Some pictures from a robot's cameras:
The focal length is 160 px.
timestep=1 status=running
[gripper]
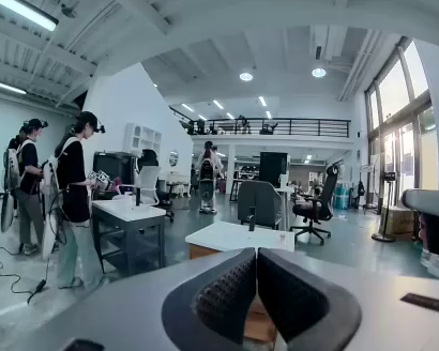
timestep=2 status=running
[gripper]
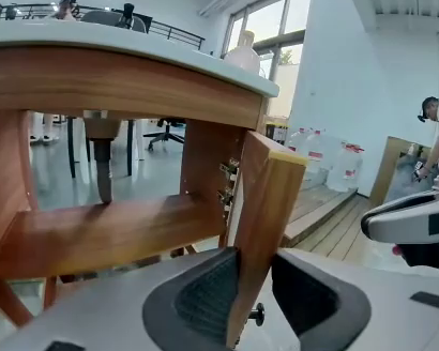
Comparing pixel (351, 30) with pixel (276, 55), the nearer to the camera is pixel (351, 30).
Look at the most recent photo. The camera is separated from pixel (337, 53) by 1.8 m.
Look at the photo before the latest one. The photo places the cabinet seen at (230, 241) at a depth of 1.0 m.
